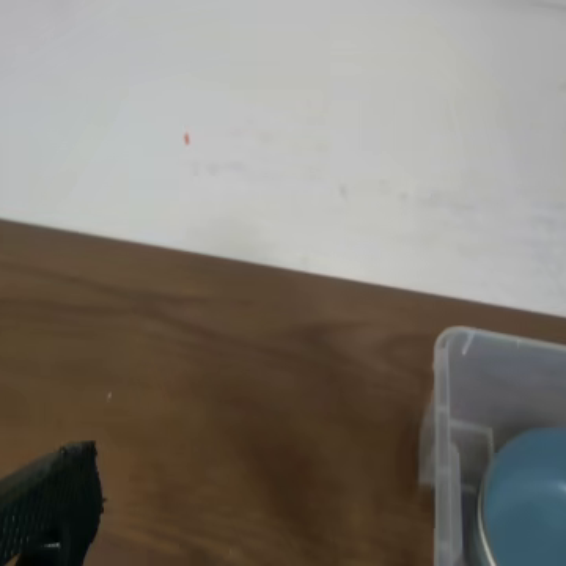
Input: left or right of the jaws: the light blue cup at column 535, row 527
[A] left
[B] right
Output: B
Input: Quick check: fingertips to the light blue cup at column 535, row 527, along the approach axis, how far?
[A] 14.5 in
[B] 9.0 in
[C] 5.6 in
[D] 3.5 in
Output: B
